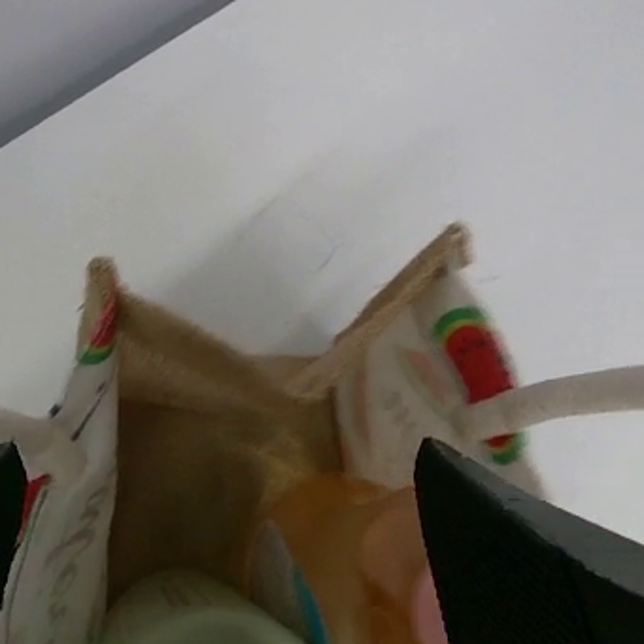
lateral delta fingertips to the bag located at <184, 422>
left by 1.7cm
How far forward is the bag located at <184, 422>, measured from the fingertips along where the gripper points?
11.1cm
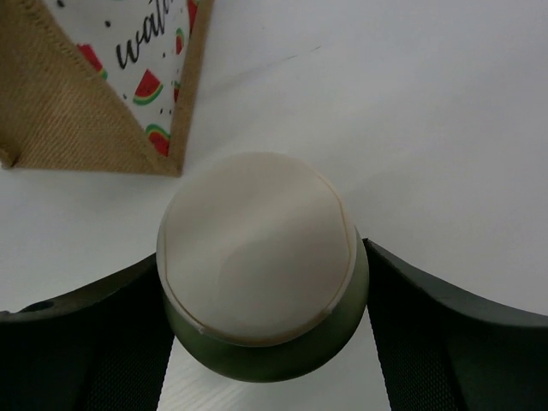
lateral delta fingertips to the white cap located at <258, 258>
left by 0.4cm
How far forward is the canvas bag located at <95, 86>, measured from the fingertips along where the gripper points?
7.7cm
